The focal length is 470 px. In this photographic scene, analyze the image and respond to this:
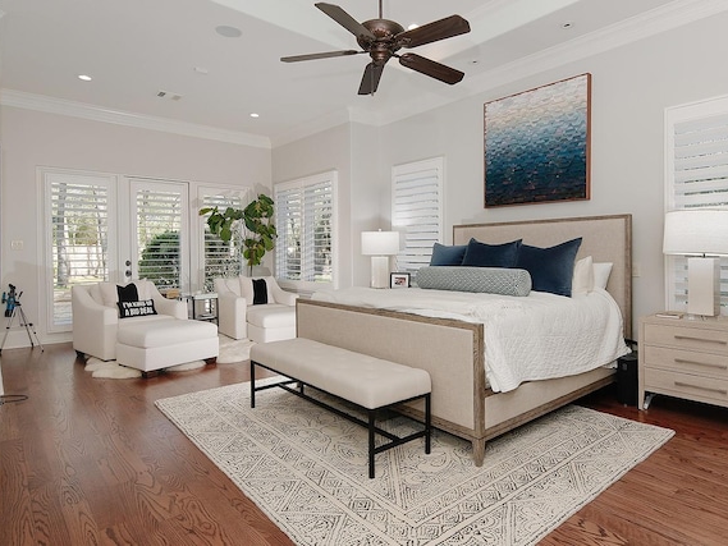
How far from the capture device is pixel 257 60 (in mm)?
4516

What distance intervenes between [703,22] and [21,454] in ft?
17.4

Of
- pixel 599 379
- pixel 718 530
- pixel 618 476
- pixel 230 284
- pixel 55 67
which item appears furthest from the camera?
pixel 230 284

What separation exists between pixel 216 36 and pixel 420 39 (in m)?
2.09

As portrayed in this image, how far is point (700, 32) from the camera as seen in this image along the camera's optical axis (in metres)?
3.38

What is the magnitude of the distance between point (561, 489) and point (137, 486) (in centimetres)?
203

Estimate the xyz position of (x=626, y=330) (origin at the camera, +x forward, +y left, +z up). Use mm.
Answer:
(3728, -2117, -465)

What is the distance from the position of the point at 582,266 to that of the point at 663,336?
79 centimetres

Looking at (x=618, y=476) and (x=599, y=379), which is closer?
(x=618, y=476)

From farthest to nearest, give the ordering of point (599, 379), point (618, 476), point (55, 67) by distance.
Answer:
1. point (55, 67)
2. point (599, 379)
3. point (618, 476)

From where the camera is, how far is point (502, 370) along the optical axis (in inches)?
97.5

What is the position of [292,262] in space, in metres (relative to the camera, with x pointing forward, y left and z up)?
(7.20, 1.10, 0.16)

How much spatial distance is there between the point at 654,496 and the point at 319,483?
156cm

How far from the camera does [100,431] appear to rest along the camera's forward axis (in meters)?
2.98

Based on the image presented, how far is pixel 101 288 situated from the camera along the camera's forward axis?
5252 millimetres

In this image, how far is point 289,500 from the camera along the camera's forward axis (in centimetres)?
213

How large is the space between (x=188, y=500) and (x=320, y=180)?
4983 mm

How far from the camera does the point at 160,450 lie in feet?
8.85

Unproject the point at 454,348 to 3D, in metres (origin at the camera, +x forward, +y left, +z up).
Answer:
(2.52, -0.49, -0.41)

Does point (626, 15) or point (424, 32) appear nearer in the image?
point (424, 32)

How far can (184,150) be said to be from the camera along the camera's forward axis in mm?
6798

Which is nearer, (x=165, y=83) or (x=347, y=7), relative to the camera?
(x=347, y=7)

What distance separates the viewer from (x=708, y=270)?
10.1ft
